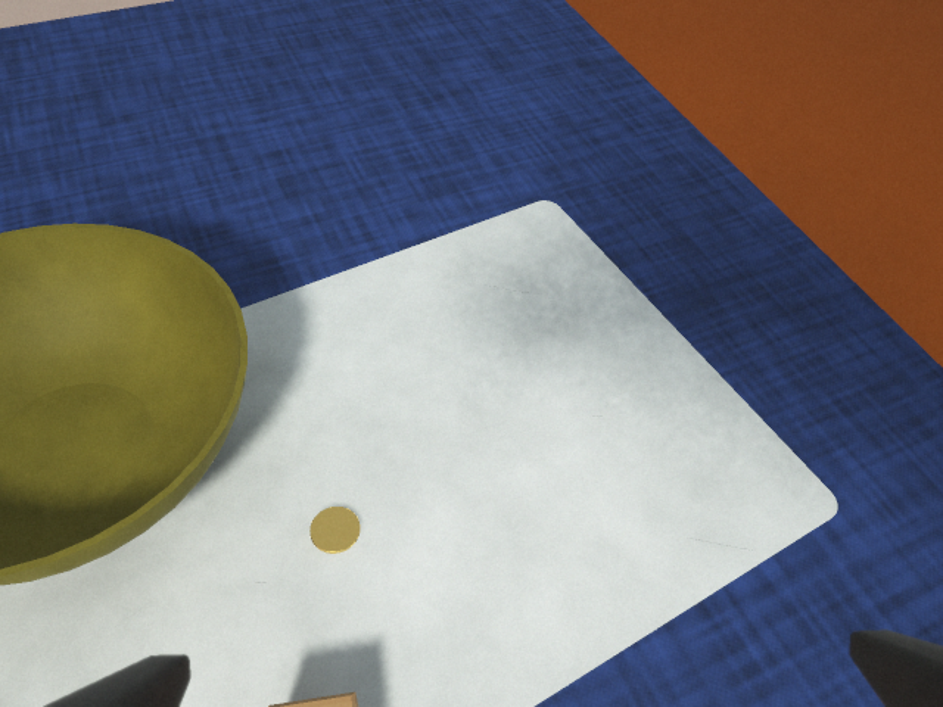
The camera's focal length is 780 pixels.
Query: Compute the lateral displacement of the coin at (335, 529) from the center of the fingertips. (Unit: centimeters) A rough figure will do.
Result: Left by 6 cm.
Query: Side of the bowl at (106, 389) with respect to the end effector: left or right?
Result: Left.
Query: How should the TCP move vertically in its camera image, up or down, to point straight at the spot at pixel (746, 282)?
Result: Up.
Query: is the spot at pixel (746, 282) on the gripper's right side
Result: Yep.
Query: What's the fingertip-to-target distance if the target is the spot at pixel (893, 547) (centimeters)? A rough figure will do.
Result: Roughly 34 cm.
